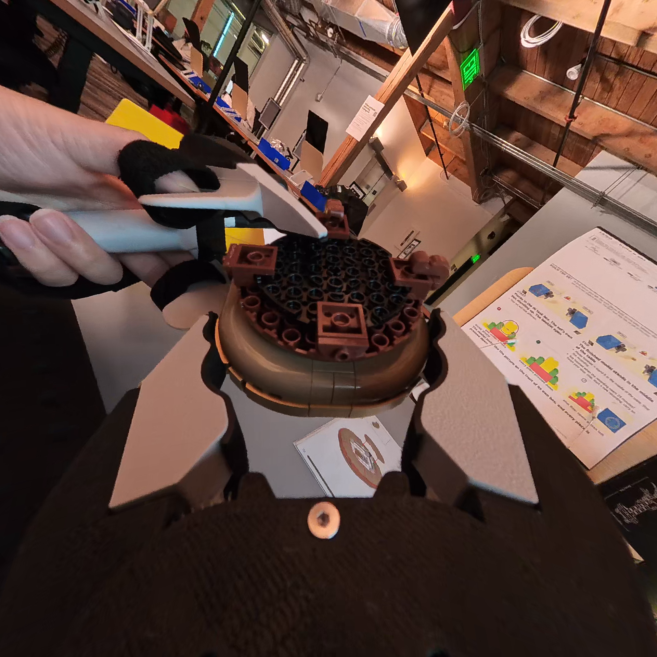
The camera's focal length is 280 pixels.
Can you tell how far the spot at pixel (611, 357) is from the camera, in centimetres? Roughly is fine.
46 centimetres
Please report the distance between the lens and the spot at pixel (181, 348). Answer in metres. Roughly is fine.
0.10 metres
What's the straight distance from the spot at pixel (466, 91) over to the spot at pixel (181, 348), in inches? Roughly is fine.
204 inches
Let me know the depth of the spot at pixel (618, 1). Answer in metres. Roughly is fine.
2.15 metres
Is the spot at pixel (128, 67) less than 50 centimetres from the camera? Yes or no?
No
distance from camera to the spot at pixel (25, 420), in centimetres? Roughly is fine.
14 centimetres
